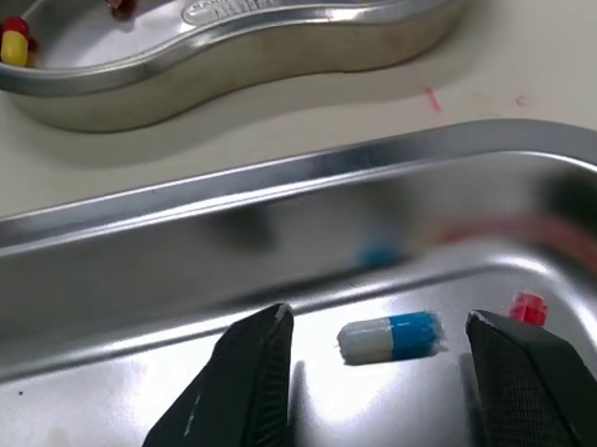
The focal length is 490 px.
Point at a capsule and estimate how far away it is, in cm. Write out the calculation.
Pixel: (397, 336)
Edges: (339, 346), (441, 331)
Apparent span = √((441 - 339)² + (346 - 331)²) = 103 px
True span ≈ 2.3 cm
Distance = focal length × true span / apparent span = 490 × 2.3 / 103 = 10.9 cm
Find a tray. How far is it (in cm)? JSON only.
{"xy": [86, 310], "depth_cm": 11.0}
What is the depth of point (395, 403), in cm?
10.8
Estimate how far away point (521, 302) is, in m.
0.114
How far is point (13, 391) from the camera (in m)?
0.111
